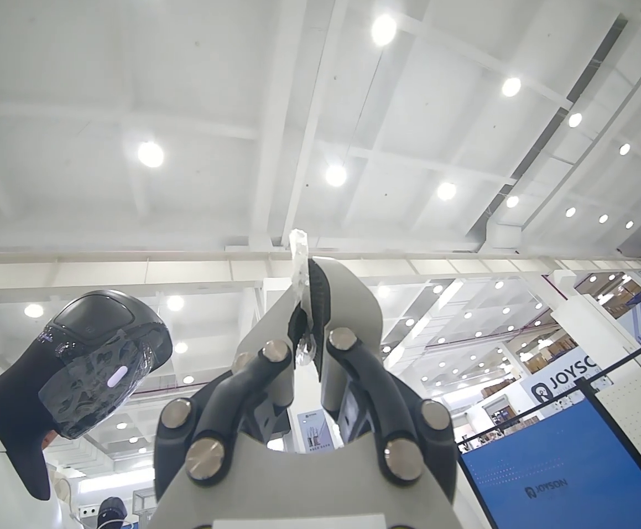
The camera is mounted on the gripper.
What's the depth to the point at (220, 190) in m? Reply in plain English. Estimated at 4.26 metres.
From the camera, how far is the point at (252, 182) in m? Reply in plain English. 4.29 metres.
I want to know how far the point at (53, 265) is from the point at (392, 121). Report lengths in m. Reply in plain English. 5.37 metres
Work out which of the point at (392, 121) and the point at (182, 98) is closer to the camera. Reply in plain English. The point at (182, 98), it seems.
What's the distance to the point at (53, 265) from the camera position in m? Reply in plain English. 3.42 metres or so.
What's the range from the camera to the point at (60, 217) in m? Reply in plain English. That's 3.88 metres.
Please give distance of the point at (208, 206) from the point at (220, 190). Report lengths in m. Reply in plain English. About 0.35 metres apart.
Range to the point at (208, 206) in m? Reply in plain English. The point at (208, 206) sits about 4.37 metres away.
